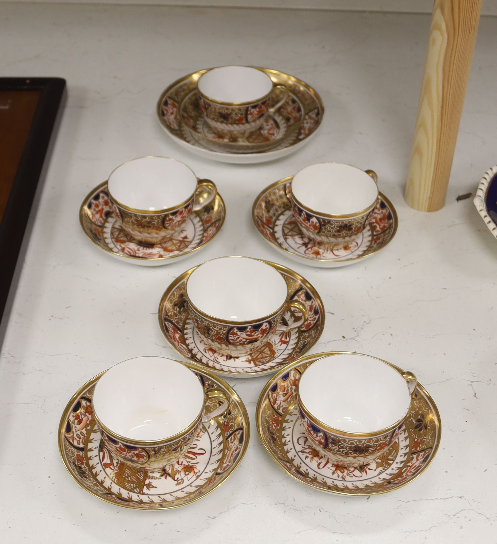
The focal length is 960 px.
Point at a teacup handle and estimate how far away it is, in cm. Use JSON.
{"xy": [298, 321], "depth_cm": 78.8}
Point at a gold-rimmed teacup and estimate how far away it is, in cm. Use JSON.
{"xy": [151, 410], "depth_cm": 72.8}
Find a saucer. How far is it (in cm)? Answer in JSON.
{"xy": [167, 480], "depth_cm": 69.8}
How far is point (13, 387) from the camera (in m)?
0.764
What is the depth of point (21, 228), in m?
0.872
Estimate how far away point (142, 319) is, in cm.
82.0
